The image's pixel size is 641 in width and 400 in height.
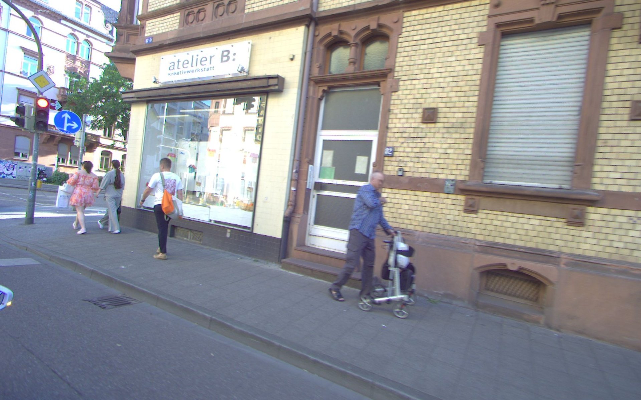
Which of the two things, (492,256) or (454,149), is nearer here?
(492,256)

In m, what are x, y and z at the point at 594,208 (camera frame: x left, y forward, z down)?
(-3.42, 4.13, -0.01)

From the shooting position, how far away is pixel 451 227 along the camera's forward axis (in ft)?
16.2

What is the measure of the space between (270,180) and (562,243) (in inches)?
187

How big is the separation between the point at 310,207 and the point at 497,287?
341 cm

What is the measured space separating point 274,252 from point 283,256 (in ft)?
0.82

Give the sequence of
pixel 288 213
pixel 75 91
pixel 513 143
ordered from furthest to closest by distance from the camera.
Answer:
pixel 75 91, pixel 288 213, pixel 513 143

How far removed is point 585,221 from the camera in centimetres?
413

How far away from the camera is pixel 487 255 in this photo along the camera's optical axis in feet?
15.0

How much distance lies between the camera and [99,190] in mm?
7919

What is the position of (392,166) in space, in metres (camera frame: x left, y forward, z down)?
(-1.16, 5.44, -0.68)

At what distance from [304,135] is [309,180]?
827 millimetres

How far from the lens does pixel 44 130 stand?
3436 cm

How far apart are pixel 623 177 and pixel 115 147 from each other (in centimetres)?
4759

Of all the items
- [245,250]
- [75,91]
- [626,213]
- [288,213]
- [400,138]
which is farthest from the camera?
[75,91]

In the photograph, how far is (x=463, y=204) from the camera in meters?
4.89

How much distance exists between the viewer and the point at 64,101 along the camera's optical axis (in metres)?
31.9

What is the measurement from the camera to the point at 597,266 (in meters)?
4.05

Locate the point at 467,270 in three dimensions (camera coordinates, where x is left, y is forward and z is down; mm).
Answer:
(-2081, 4706, 852)

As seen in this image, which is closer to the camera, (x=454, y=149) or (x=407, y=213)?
(x=454, y=149)

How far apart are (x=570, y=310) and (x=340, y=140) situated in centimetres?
421

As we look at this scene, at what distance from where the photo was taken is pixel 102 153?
40.0m

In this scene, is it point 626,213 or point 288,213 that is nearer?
point 626,213
